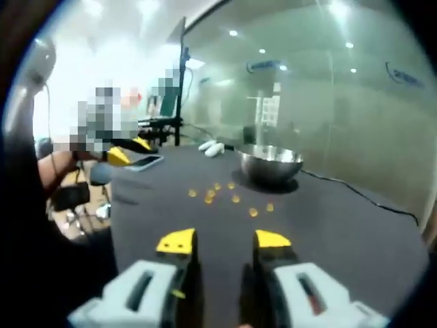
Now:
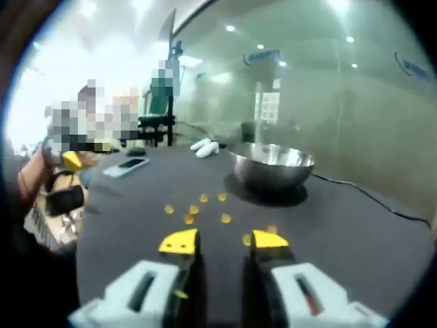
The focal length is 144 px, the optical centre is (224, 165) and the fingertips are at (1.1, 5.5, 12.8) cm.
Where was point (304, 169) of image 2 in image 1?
[296, 165]
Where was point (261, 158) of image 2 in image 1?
[262, 156]
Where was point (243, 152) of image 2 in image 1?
[247, 151]
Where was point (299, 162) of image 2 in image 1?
[292, 160]
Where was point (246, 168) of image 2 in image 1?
[251, 163]
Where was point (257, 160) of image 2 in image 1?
[259, 157]
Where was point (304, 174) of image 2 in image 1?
[296, 169]
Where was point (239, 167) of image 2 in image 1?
[245, 163]
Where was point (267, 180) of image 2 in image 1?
[266, 172]
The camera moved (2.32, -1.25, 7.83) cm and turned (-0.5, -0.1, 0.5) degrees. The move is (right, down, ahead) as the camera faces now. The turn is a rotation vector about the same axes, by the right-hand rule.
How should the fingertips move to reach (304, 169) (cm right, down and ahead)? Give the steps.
Same point in image 1: (296, 165)
Lens distortion: too large to triangulate
Depth by eye ≈ 22.1 cm
Right of the camera ≈ 13.8 cm
Down from the camera ≈ 0.8 cm
Offset = (right, down, depth) − fingertips = (13.8, 0.8, 22.1) − (1.1, 5.5, 12.8) = (12.7, -4.7, 9.3) cm
Between the fingers? no
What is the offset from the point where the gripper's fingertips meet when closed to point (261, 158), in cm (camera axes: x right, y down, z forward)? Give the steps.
Same point in image 1: (262, 156)
Lens distortion: small
Without the rotation = (262, 156) rotated by (0.5, 0.1, -0.5) degrees = (262, 154)
Parallax in y = 154 − 158 = -4 px, too small to triangulate
Depth by eye ≈ 37.1 cm
Right of the camera = (x − centre x) × depth / focal length = (261 − 224) × 37.1 / 144 = 9.5 cm
Down from the camera = (y − centre y) × depth / focal length = (158 − 165) × 37.1 / 144 = -1.8 cm
Offset = (right, down, depth) − fingertips = (9.5, -1.8, 37.1) − (1.1, 5.5, 12.8) = (8.4, -7.3, 24.3) cm
Between the fingers? no
